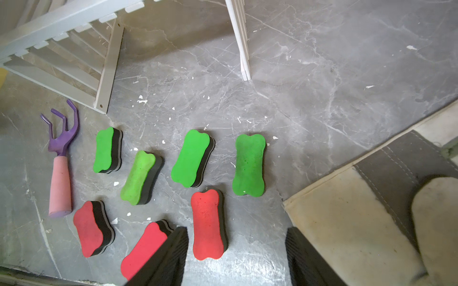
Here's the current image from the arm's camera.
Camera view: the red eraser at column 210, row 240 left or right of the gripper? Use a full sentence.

Horizontally, the red eraser at column 210, row 240 is offset from the gripper to the left.

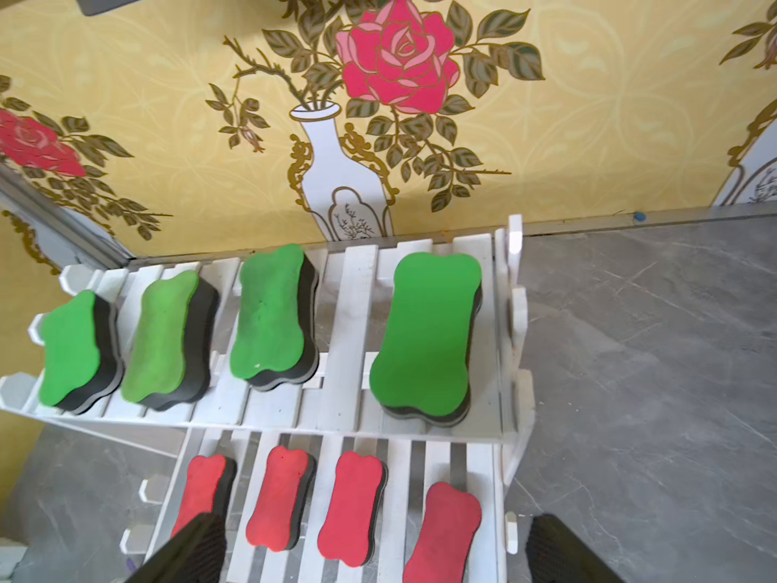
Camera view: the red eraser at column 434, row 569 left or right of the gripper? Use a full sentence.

Horizontally, the red eraser at column 434, row 569 is offset from the gripper to the right.

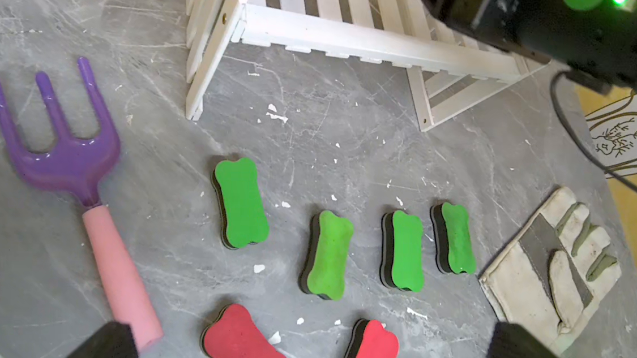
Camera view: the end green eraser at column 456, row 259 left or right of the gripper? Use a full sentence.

Horizontally, the end green eraser at column 456, row 259 is offset from the gripper to the right.

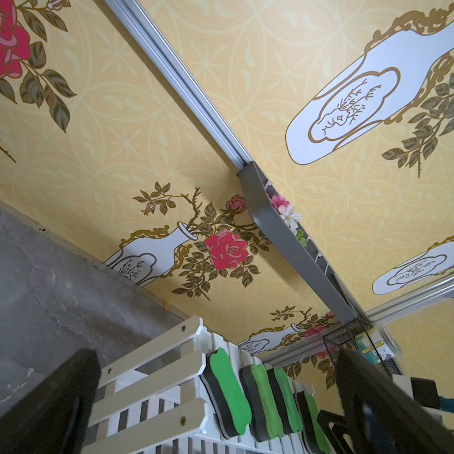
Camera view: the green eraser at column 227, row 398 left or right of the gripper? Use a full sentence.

Horizontally, the green eraser at column 227, row 398 is offset from the gripper to the right.

